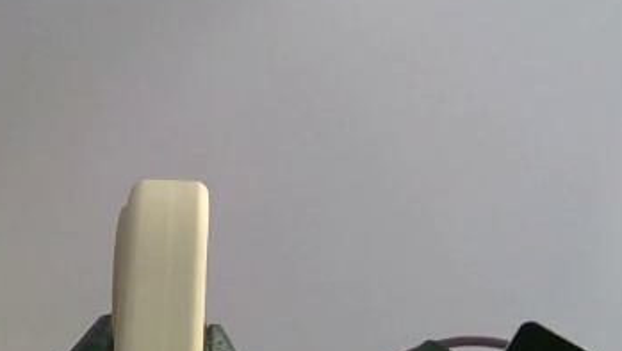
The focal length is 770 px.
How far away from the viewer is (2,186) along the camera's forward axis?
79.2cm

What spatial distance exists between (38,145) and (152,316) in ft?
2.47

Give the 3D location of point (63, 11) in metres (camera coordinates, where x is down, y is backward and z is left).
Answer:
(-0.182, -0.828, 0.276)

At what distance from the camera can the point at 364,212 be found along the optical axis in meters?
0.81

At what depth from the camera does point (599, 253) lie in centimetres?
81.7

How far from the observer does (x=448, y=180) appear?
0.82m

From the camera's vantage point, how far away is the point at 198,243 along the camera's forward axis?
10.9 cm

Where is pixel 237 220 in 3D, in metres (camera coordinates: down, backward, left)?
(0.047, -0.801, 0.079)

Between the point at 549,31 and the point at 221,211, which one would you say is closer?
the point at 221,211

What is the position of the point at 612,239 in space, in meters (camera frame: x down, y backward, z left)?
(0.066, -0.820, -0.300)

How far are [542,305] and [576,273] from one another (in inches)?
1.87

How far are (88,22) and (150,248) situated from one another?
776 millimetres

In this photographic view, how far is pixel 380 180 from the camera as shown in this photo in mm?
817

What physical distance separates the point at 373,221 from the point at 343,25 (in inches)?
8.40

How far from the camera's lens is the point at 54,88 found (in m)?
0.81

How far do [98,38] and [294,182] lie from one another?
0.27 meters

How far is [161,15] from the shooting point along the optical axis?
834 millimetres

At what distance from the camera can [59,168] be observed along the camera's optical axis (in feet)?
2.62

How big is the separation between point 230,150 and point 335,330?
0.22m

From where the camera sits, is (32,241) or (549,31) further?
(549,31)
